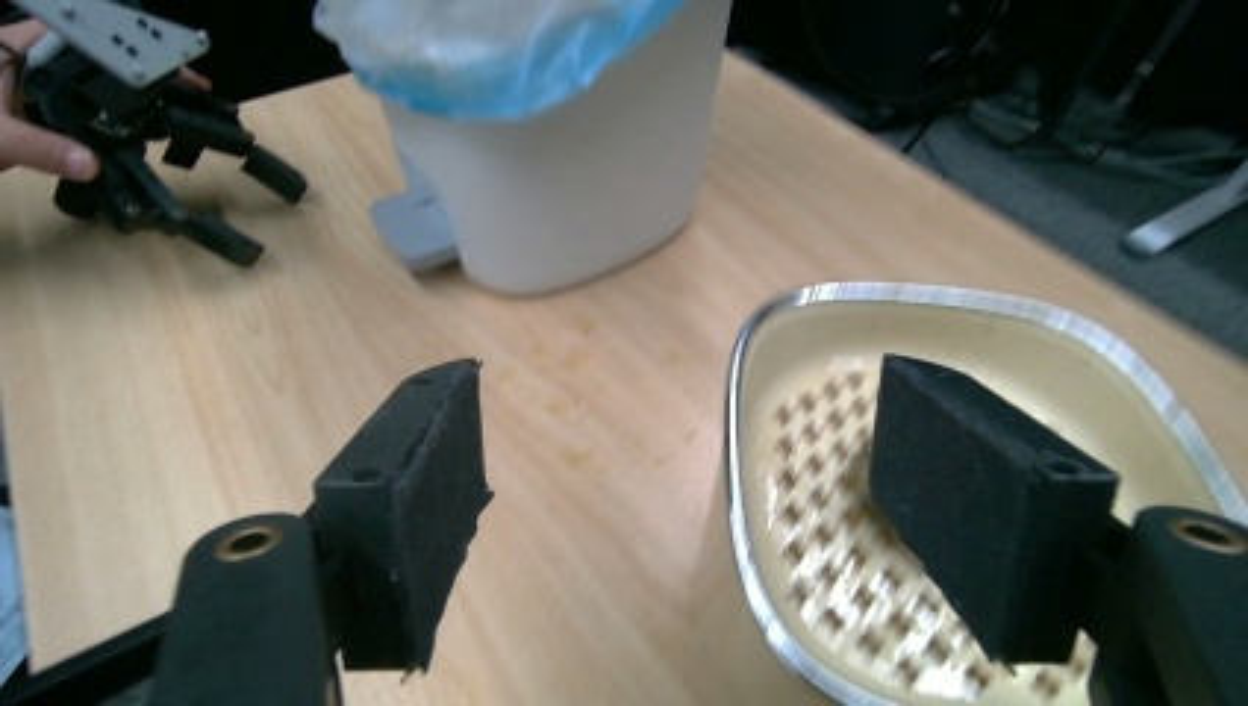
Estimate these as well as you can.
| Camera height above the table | 0.29 m |
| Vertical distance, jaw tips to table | 0.20 m |
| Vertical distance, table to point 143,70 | 0.12 m |
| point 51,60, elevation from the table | 0.12 m |
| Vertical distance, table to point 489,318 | 0.00 m |
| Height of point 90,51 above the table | 0.13 m |
